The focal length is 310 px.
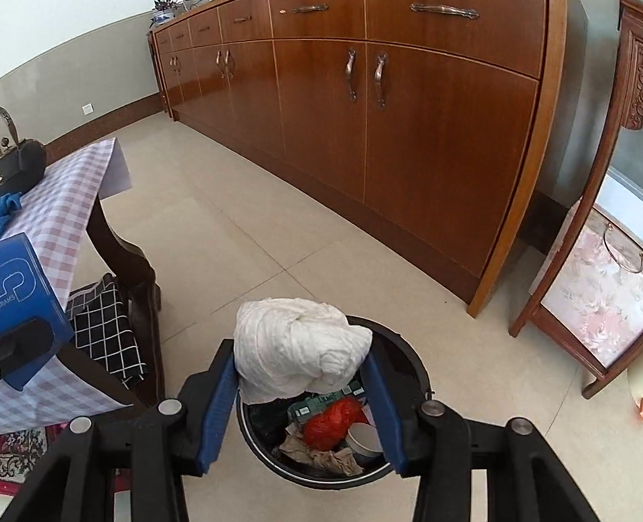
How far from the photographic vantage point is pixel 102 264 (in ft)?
2.951

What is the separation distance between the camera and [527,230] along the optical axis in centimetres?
63.8

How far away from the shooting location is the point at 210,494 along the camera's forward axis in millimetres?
437

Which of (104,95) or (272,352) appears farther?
(104,95)

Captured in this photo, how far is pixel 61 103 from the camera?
5.421 ft

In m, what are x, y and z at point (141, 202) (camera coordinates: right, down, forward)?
(-0.768, -0.255, 1.170)

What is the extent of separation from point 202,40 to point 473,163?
4.266ft

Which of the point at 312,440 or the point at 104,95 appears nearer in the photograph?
the point at 312,440

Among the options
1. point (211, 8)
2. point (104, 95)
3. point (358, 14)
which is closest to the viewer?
point (358, 14)

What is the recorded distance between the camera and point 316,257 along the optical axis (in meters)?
0.885

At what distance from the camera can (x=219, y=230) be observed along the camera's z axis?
3.265 ft

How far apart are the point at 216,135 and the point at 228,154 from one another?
0.199 m

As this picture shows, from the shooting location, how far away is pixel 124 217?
3.619ft

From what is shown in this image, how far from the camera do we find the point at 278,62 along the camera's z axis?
2.696 feet

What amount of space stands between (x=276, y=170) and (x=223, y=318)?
687 millimetres

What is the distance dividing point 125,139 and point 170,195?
4.135 feet

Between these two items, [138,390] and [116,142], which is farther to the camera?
[116,142]

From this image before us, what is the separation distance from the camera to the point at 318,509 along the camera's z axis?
0.425m

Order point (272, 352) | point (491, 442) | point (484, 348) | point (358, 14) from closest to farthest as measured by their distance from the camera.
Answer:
1. point (491, 442)
2. point (272, 352)
3. point (358, 14)
4. point (484, 348)

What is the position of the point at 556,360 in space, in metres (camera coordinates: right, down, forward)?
(0.598, 0.245, 0.597)

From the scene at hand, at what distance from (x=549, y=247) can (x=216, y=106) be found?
151.0 cm

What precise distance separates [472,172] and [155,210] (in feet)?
3.661

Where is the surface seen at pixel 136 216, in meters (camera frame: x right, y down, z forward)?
(-0.744, -0.186, 1.099)
